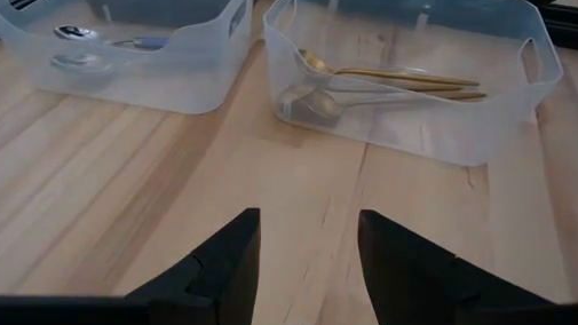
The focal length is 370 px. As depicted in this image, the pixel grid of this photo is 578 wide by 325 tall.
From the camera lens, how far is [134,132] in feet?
0.93

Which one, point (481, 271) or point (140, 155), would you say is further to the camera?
point (140, 155)

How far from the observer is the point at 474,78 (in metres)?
0.36

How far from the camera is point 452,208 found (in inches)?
9.77

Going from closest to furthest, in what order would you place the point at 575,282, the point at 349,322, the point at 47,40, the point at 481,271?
the point at 481,271, the point at 349,322, the point at 575,282, the point at 47,40

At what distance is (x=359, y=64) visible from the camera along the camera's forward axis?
365 millimetres

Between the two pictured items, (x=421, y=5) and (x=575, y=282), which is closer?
(x=575, y=282)

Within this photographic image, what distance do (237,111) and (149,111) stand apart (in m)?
0.07

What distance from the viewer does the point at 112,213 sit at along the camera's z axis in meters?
0.23

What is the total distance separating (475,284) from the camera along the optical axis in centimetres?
6.4

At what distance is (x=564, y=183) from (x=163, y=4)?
1.272ft

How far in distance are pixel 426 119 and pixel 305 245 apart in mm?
129

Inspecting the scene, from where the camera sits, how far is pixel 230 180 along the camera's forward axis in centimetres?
25.6

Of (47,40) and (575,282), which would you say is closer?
(575,282)

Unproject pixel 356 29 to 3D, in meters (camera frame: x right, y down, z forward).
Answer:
(0.074, -0.148, 0.413)

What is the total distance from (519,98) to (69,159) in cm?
30.4

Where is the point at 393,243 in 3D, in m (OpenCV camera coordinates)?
(0.023, 0.018, 0.082)

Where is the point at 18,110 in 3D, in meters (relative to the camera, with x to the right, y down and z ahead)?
(-0.220, -0.042, 0.295)

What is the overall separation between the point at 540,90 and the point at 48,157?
1.076 feet

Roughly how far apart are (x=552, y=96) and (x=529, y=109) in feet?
0.48

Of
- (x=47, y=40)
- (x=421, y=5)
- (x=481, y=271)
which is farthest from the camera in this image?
(x=421, y=5)

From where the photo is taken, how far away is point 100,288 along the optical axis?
19.6 cm

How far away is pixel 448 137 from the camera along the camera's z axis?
10.73 inches
